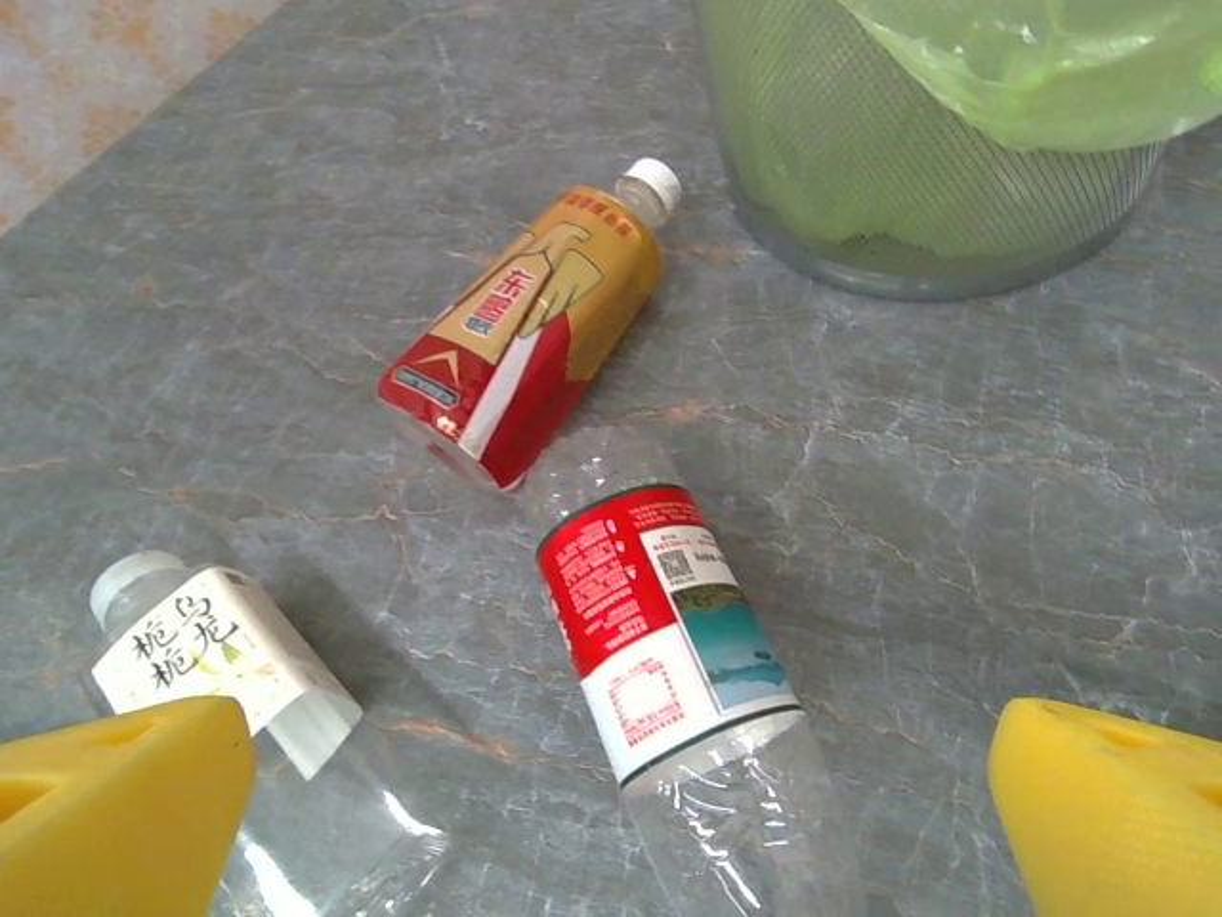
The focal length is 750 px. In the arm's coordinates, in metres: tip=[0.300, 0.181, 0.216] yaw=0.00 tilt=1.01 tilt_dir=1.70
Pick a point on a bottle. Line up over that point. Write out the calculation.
Bottle: pixel (707, 736)
Spot straight below the gripper: (728, 832)
Gap right in the picture ≈ -0.004 m
Gap up in the picture ≈ 0.025 m
Picture right, in the arm's axes = (cos(yaw), sin(yaw)) = (cos(0.00), sin(0.00)) = (1.000, 0.000)
Picture up, in the arm's axes = (-sin(yaw), cos(yaw)) = (0.000, 1.000)
Move = gap right × picture right + gap up × picture up = -0.004 × (1.000, 0.000) + 0.025 × (0.000, 1.000) = (-0.004, 0.025) m
Target = tip + move = (0.300, 0.181) + (-0.004, 0.025) = (0.296, 0.206) m
Distance to move = √((-0.004)² + 0.025²) = 0.025 m
Lined up already (within 0.02 m)? 0.025 ≥ 0.02, so no
